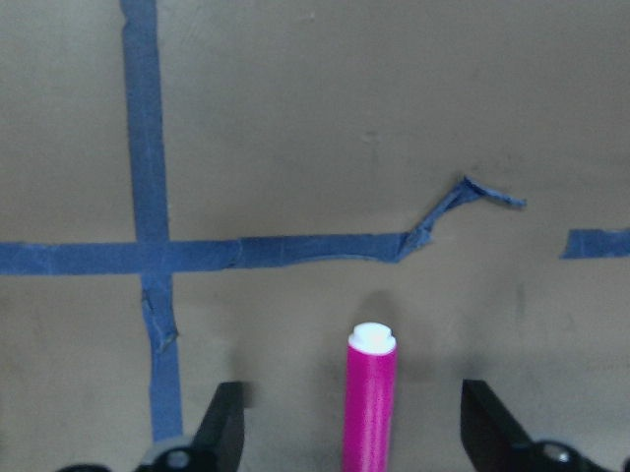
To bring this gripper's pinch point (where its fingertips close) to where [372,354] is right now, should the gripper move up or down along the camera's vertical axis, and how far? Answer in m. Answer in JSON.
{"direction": "up", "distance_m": 0.022}

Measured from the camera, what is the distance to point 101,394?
0.486ft

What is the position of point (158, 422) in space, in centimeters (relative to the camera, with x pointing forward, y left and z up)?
(15.1, 5.4, -6.3)

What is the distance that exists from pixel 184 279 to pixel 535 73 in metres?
0.129

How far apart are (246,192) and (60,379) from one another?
0.085m

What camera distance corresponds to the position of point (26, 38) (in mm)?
130

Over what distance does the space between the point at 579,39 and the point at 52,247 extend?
17.7 centimetres

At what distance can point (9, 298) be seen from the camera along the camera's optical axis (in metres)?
0.141

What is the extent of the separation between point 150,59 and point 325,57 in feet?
0.170

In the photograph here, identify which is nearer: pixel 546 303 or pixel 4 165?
pixel 4 165

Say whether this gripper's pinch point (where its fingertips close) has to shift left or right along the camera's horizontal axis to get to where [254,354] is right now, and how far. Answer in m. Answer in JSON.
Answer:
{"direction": "left", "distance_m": 0.033}

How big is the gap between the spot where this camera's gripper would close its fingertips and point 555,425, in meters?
0.075

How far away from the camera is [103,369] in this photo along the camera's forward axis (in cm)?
14.7

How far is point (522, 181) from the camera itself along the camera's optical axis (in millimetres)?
149

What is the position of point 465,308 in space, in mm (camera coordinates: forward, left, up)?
(155, -49, -26)

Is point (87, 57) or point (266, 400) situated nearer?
point (87, 57)

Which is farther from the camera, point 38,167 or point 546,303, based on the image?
point 546,303

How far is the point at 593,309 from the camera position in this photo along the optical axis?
159 mm

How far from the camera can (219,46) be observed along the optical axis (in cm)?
13.5

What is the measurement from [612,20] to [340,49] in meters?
0.088

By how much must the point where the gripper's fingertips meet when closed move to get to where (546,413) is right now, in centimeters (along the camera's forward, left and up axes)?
(0.4, -7.1, -0.5)

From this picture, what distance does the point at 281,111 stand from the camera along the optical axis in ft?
0.457

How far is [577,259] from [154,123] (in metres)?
0.145

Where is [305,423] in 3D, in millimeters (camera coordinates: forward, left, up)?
(156, 5, -65)

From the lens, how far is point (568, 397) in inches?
6.42
